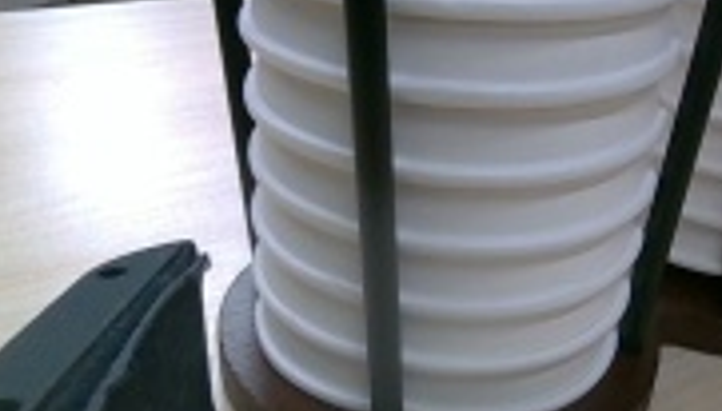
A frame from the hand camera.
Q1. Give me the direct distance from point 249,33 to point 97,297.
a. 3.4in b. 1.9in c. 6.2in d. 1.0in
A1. a

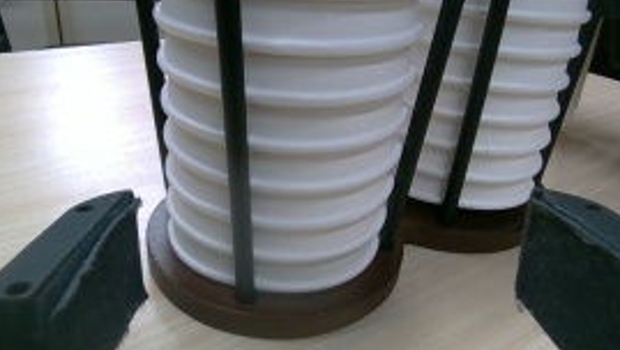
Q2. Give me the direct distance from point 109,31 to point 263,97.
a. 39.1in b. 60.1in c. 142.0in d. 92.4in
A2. b

